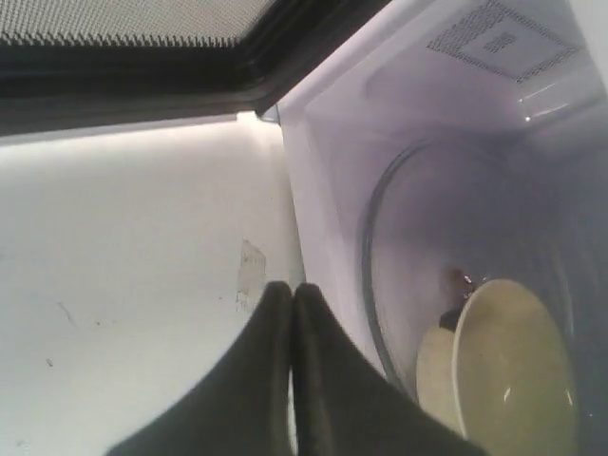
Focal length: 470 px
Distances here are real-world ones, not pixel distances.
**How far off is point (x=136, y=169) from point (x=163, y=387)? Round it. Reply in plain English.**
Best guess: 5 in.

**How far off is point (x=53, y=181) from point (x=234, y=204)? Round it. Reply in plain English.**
Best guess: 4 in.

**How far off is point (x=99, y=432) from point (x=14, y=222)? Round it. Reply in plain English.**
Best guess: 5 in.

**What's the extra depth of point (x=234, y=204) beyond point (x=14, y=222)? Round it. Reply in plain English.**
Point (x=234, y=204) is farther by 3 in.

